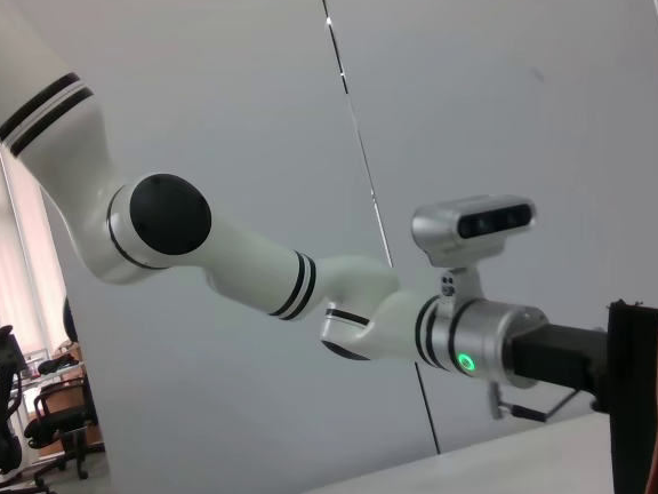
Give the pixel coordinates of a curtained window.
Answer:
(5, 228)

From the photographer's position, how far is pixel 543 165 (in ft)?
2.83

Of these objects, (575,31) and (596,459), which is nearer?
(596,459)

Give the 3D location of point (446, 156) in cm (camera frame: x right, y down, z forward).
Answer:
(14.6, -11.3, 86.3)

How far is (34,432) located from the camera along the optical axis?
3930 mm

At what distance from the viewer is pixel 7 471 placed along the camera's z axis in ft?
11.04

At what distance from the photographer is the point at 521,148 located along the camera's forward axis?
0.86m

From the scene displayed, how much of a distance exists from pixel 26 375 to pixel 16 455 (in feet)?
3.46

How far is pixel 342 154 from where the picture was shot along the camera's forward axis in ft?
2.83

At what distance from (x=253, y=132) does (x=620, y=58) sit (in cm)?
46.5

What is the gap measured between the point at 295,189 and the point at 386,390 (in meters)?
0.27

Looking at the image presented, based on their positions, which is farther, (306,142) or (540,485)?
(306,142)

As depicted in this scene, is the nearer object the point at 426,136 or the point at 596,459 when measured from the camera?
the point at 596,459

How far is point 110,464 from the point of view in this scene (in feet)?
2.81

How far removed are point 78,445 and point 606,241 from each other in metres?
3.68

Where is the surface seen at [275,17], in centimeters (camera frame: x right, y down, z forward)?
(-6.6, -28.4, 86.4)

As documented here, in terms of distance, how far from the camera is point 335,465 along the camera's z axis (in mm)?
856

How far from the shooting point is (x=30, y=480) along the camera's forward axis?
3.77 meters
